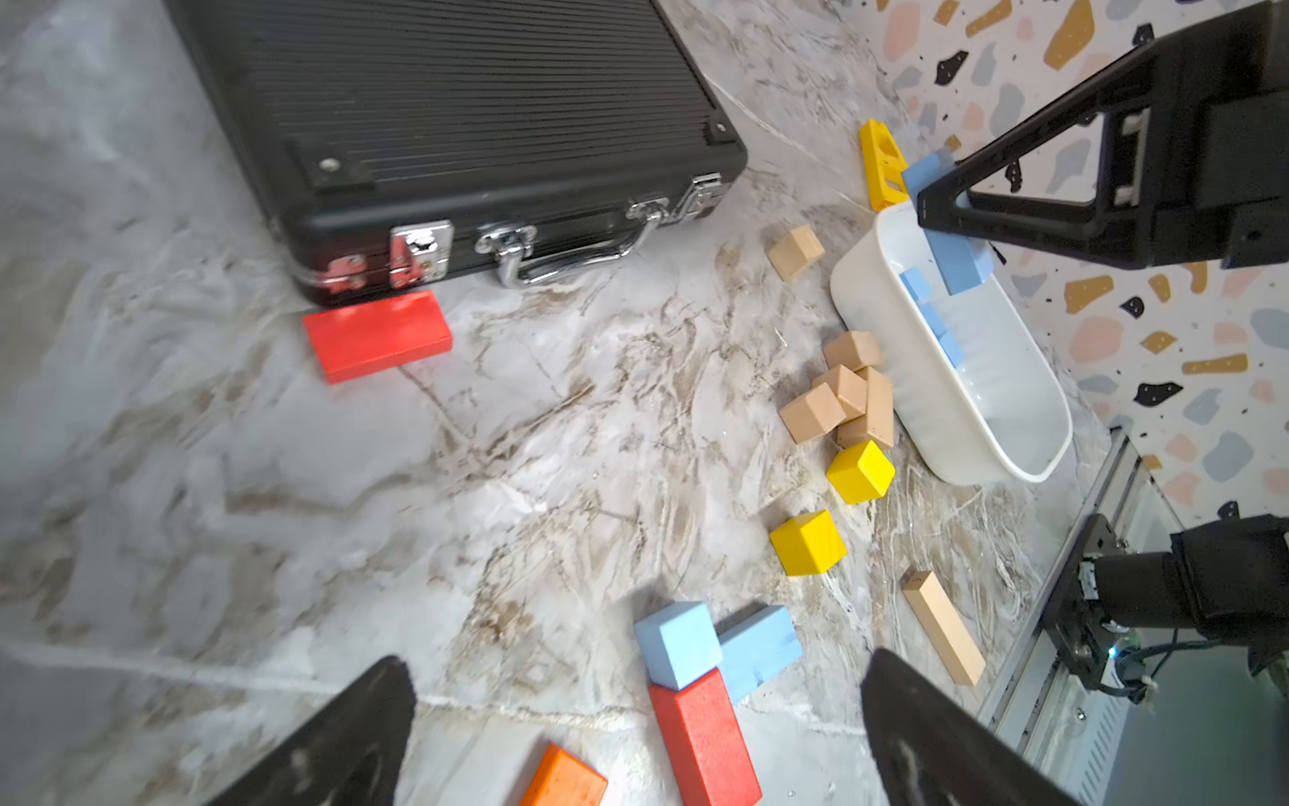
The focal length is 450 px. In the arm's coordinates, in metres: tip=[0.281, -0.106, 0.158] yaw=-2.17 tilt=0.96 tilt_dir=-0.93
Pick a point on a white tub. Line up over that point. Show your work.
White tub: at (982, 432)
Going straight down, the gripper lands at: (508, 653)
Gap right in the picture: about 0.329 m
Gap up in the picture: about 0.140 m
Picture right, in the arm's axes = (cos(yaw), sin(yaw)) = (cos(-2.17), sin(-2.17)) = (-0.564, -0.826)
Picture up, in the arm's axes = (-sin(yaw), cos(yaw)) = (0.826, -0.564)
Move = gap right * picture right + gap up * picture up = 0.329 * (-0.564, -0.826) + 0.140 * (0.826, -0.564) = (-0.070, -0.351) m
Target = tip + move = (0.281, -0.106) + (-0.070, -0.351) = (0.211, -0.457) m
Distance to move = sqrt((-0.070)^2 + (-0.351)^2) = 0.358 m
Already lined up (within 0.02 m)? 0.358 >= 0.02, so no
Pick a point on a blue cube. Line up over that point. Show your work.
Blue cube: at (677, 633)
Going straight down, the gripper lands at: (508, 653)
Gap right in the picture: about 0.077 m
Gap up in the picture: about 0.008 m
Picture right, in the arm's axes = (cos(yaw), sin(yaw)) = (cos(-2.17), sin(-2.17)) = (-0.564, -0.826)
Picture up, in the arm's axes = (-sin(yaw), cos(yaw)) = (0.826, -0.564)
Move = gap right * picture right + gap up * picture up = 0.077 * (-0.564, -0.826) + 0.008 * (0.826, -0.564) = (-0.037, -0.068) m
Target = tip + move = (0.281, -0.106) + (-0.037, -0.068) = (0.244, -0.174) m
Distance to move = sqrt((-0.037)^2 + (-0.068)^2) = 0.077 m
Already lined up (within 0.02 m)? 0.077 >= 0.02, so no
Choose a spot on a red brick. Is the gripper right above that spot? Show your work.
Red brick: at (695, 712)
Going straight down, the gripper lands at: (508, 653)
Gap right in the picture: about 0.087 m
Gap up in the picture: about -0.024 m
Picture right, in the arm's axes = (cos(yaw), sin(yaw)) = (cos(-2.17), sin(-2.17)) = (-0.564, -0.826)
Picture up, in the arm's axes = (-sin(yaw), cos(yaw)) = (0.826, -0.564)
Move = gap right * picture right + gap up * picture up = 0.087 * (-0.564, -0.826) + (-0.024) * (0.826, -0.564) = (-0.069, -0.058) m
Target = tip + move = (0.281, -0.106) + (-0.069, -0.058) = (0.212, -0.164) m
Distance to move = sqrt((-0.069)^2 + (-0.058)^2) = 0.090 m
Lined up (within 0.02 m)? 0.090 >= 0.02, so no
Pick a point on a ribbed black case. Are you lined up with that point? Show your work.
Ribbed black case: at (472, 113)
Going straight down, the gripper lands at: (508, 653)
Gap right in the picture: about -0.058 m
Gap up in the picture: about 0.236 m
Picture right, in the arm's axes = (cos(yaw), sin(yaw)) = (cos(-2.17), sin(-2.17)) = (-0.564, -0.826)
Picture up, in the arm's axes = (-sin(yaw), cos(yaw)) = (0.826, -0.564)
Move = gap right * picture right + gap up * picture up = -0.058 * (-0.564, -0.826) + 0.236 * (0.826, -0.564) = (0.228, -0.085) m
Target = tip + move = (0.281, -0.106) + (0.228, -0.085) = (0.509, -0.191) m
Distance to move = sqrt(0.228^2 + (-0.085)^2) = 0.243 m
Lined up (within 0.02 m)? 0.243 >= 0.02, so no
